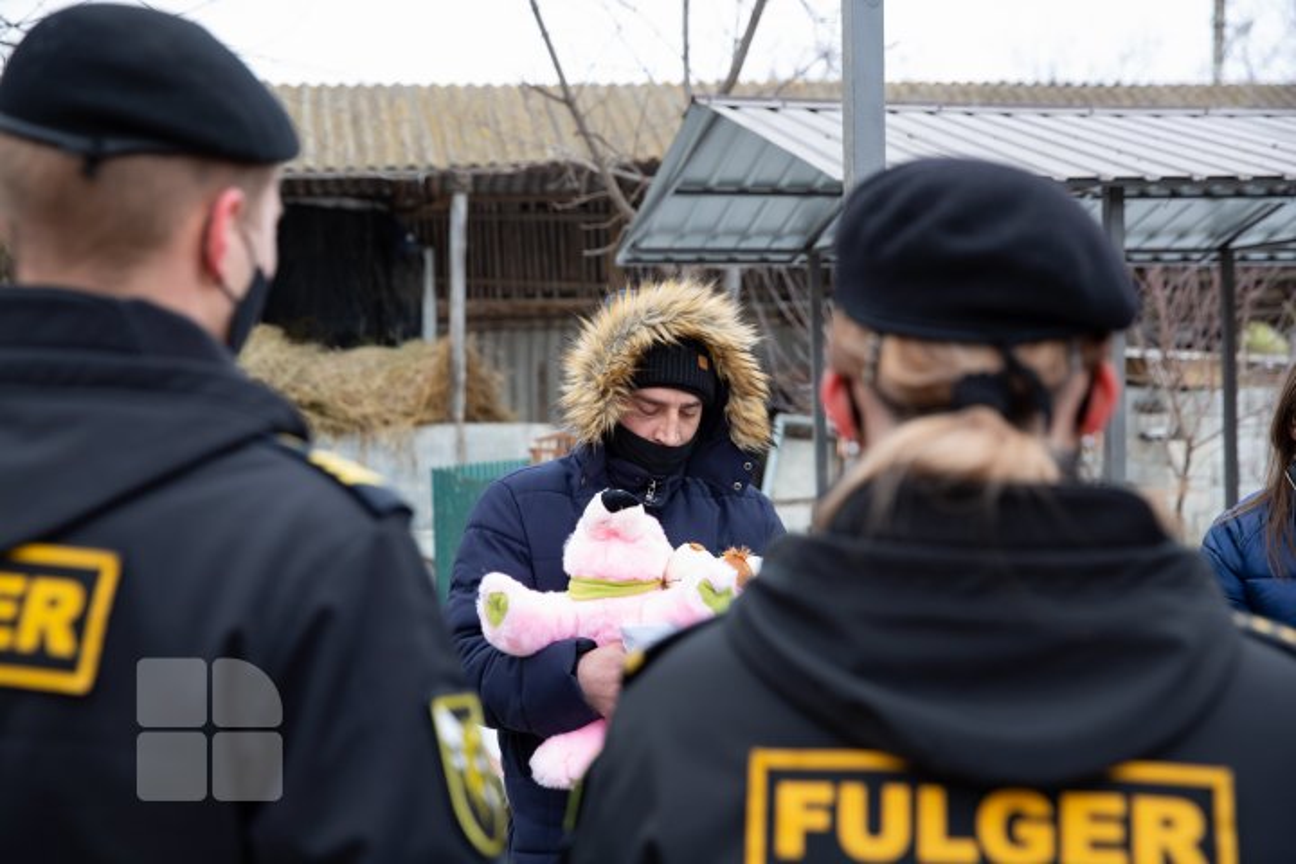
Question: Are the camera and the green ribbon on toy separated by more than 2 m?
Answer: Yes.

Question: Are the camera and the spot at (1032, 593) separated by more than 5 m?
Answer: No.

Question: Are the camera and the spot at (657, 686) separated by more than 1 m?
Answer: Yes.

